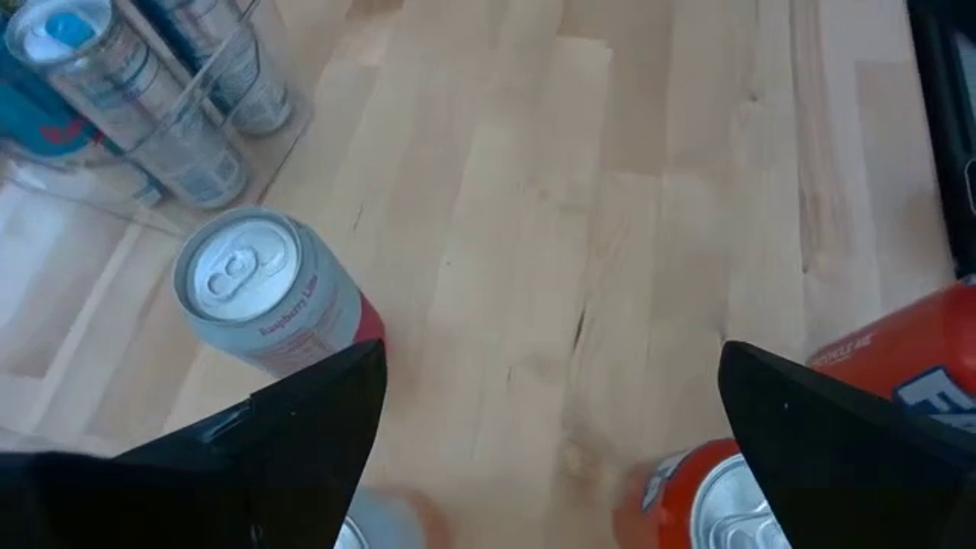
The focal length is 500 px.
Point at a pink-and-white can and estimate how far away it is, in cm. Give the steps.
Location: (261, 290)
Endpoints: (211, 344), (333, 253)
Size in the image = sqrt((333 - 211)^2 + (344 - 253)^2) = 152 px
Real size: about 6.3 cm
Distance from the camera = focal length * real size / size in the image = 500 * 6.3 / 152 = 20.7 cm
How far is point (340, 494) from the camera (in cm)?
8.7
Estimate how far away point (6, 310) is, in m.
0.339
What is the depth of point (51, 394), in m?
0.314
